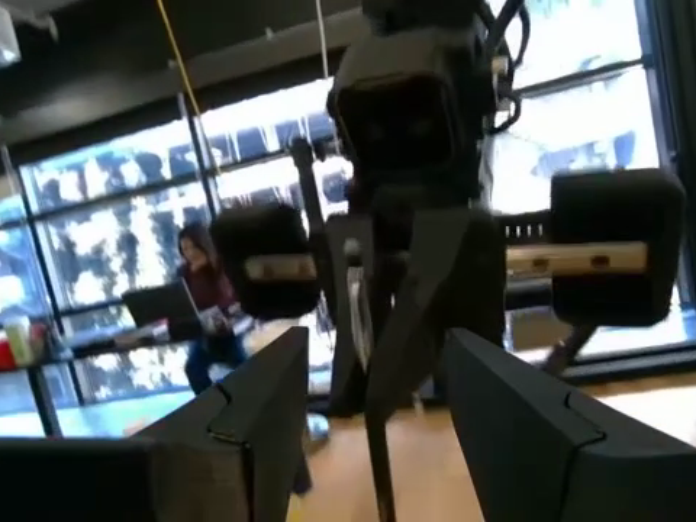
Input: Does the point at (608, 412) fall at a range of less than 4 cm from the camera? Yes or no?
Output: no
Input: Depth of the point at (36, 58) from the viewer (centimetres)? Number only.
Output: 333
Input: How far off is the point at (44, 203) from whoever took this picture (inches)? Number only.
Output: 142
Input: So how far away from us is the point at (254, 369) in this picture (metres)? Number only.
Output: 0.08
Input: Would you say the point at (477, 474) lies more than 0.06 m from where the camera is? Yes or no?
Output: yes
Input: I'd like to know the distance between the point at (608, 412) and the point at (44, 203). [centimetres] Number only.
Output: 434
